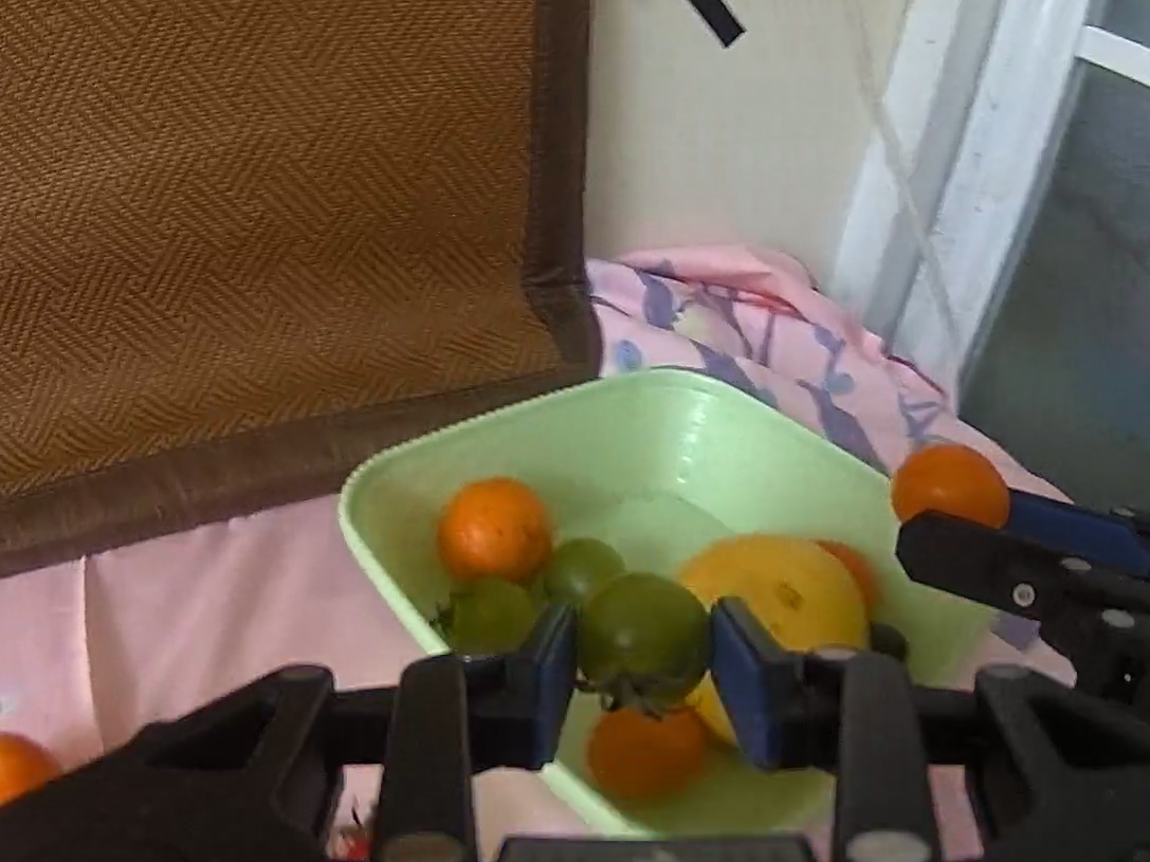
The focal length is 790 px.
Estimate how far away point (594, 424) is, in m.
0.313
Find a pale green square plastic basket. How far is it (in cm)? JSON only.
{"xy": [661, 463], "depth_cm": 33.7}
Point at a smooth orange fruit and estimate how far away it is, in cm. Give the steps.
Location: (496, 526)
Edges: (437, 526), (552, 533)
Size in the image = √((552 - 437)² + (533 - 526)²) = 115 px
Physical size ≈ 3.9 cm
Depth = focal length · physical size / size in the image = 790 · 3.9 / 115 = 26.8 cm
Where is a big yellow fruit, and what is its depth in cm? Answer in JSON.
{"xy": [790, 583], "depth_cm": 21.6}
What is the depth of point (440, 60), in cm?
31.9
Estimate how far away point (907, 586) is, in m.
0.266
